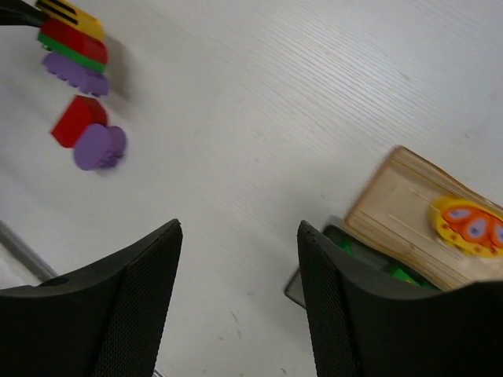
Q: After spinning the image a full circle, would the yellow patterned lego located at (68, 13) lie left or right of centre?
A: left
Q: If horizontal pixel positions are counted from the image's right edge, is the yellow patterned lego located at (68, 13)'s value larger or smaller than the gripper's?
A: larger
